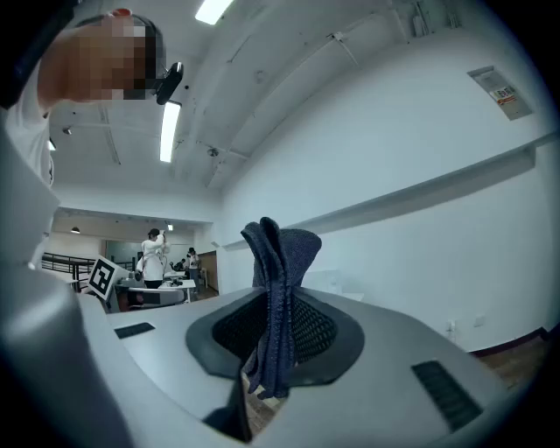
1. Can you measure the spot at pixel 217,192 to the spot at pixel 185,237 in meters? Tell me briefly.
roughly 3.30 metres
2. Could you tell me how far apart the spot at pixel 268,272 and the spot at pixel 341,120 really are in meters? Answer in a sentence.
I'd say 1.57 metres.
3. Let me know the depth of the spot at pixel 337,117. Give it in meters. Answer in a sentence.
It's about 1.10 metres away.
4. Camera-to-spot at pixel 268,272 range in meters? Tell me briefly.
Close to 0.10 metres.
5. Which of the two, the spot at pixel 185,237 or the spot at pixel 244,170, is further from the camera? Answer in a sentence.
It's the spot at pixel 185,237.
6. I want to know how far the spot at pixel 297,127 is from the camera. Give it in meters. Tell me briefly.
About 1.53 metres from the camera.
